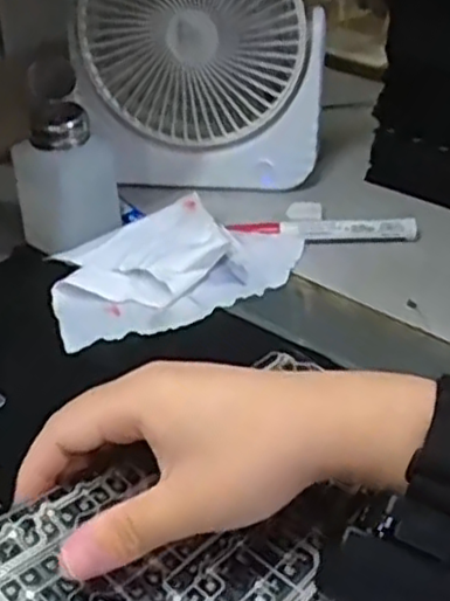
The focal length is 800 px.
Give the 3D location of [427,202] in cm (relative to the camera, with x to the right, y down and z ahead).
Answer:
(16.5, -8.0, 64.4)

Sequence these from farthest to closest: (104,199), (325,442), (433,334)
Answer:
(104,199)
(433,334)
(325,442)

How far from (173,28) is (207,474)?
0.386 metres

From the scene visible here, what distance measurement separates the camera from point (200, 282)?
21.43 inches

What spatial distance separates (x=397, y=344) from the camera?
0.497 m

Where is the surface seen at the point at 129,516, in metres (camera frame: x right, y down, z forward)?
(-0.037, 0.083, 0.311)

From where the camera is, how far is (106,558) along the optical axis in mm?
305

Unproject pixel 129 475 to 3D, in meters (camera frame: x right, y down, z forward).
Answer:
(-0.044, 0.080, 0.370)

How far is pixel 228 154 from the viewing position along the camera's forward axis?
64.0cm

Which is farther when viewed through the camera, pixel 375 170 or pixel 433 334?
pixel 375 170

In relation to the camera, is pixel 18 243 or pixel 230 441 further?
pixel 18 243

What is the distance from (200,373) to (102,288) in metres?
0.209

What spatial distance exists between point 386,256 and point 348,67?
452mm

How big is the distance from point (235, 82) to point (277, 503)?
38.1 cm

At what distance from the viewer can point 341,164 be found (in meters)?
0.684

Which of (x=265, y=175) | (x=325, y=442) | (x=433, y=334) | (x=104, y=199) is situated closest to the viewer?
(x=325, y=442)

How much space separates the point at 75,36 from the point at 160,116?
0.281ft

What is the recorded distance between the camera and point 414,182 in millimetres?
645

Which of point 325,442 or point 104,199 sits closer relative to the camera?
point 325,442

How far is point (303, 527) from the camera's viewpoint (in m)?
0.358

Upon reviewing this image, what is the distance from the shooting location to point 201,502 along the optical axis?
316 millimetres

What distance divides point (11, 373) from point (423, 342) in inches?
9.93

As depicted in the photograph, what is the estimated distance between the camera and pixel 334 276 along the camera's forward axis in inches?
21.75
